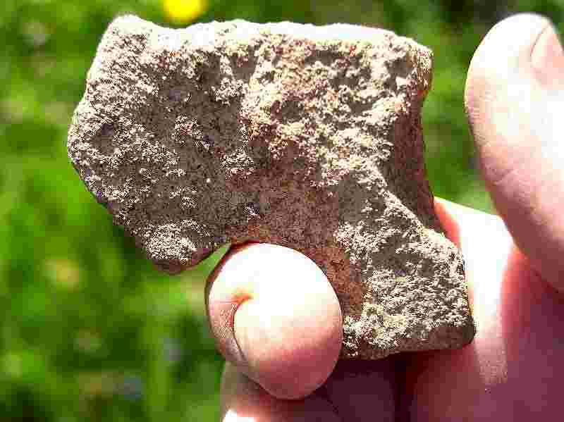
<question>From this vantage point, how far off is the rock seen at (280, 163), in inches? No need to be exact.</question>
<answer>6 inches.</answer>
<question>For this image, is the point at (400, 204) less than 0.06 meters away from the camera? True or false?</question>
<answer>False.</answer>
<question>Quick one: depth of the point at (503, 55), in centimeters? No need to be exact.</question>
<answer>14 centimeters.</answer>
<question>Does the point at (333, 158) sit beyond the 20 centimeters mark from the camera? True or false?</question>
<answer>False.</answer>
